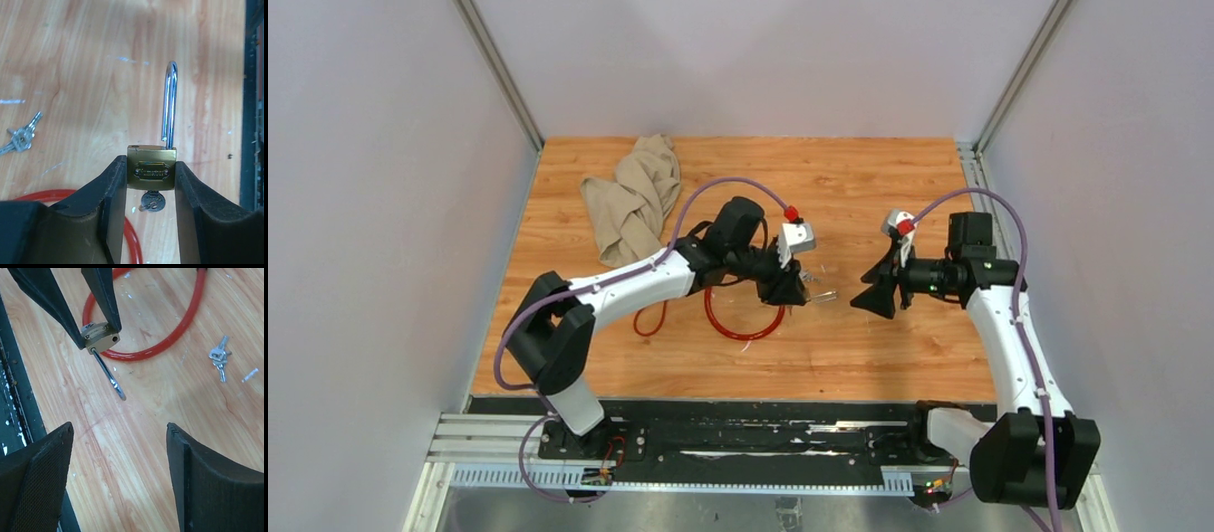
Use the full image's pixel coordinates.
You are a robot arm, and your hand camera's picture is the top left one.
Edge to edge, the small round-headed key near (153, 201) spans 16mm.
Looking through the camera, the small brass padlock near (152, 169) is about 141mm away.
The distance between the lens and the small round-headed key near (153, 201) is 152mm.
